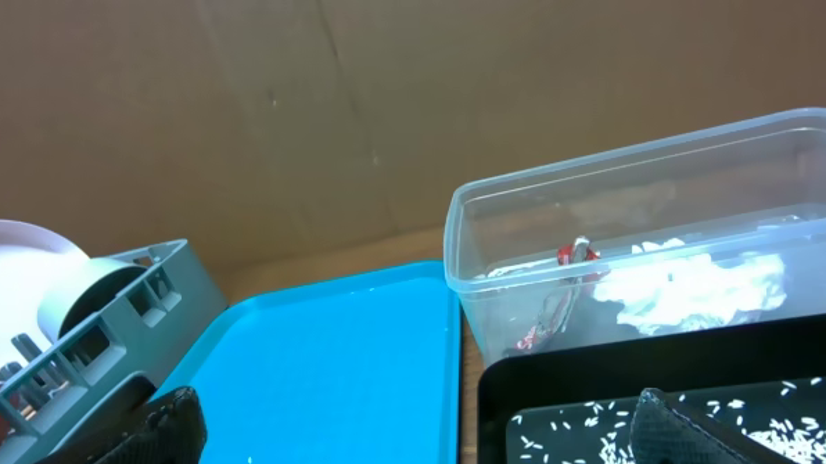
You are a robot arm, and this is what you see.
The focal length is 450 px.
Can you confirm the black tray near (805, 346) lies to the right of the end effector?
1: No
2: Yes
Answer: 2: Yes
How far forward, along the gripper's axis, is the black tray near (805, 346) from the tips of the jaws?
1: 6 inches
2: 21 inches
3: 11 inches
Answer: 1: 6 inches
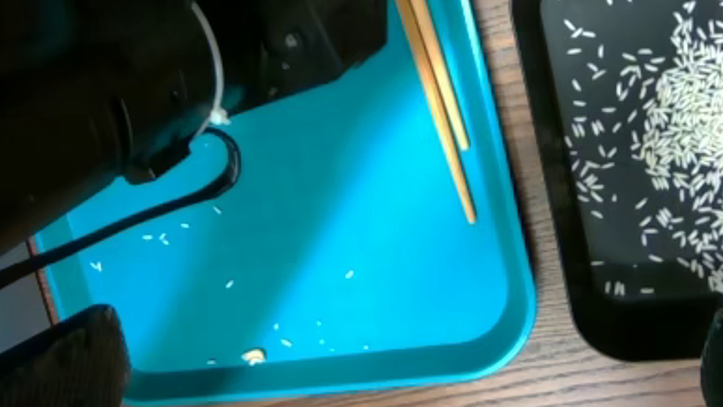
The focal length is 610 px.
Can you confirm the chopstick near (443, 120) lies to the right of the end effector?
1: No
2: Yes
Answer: 2: Yes
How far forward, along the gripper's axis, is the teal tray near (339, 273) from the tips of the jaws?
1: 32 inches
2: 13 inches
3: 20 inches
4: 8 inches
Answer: 4: 8 inches
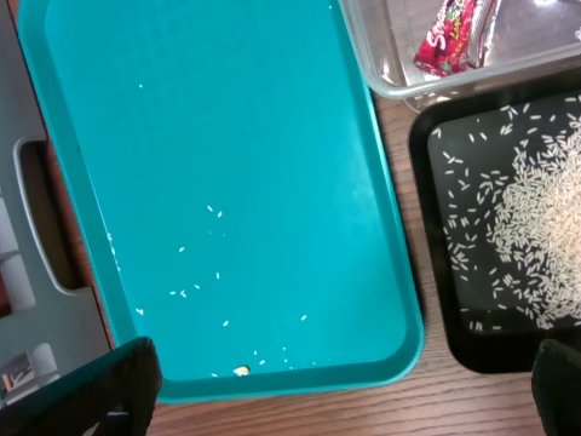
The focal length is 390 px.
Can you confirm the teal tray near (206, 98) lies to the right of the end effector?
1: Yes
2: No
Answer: 2: No
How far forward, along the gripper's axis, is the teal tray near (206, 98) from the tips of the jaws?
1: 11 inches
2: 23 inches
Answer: 1: 11 inches
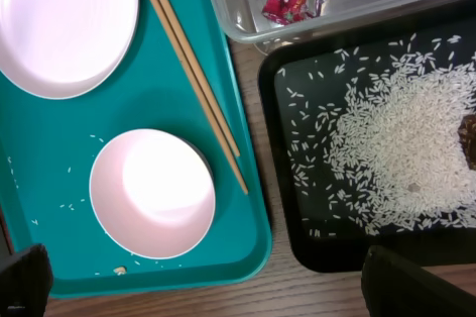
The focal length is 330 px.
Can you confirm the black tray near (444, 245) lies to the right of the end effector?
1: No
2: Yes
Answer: 2: Yes
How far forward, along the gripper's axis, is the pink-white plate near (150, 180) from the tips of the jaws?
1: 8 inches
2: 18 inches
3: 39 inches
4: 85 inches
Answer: 1: 8 inches
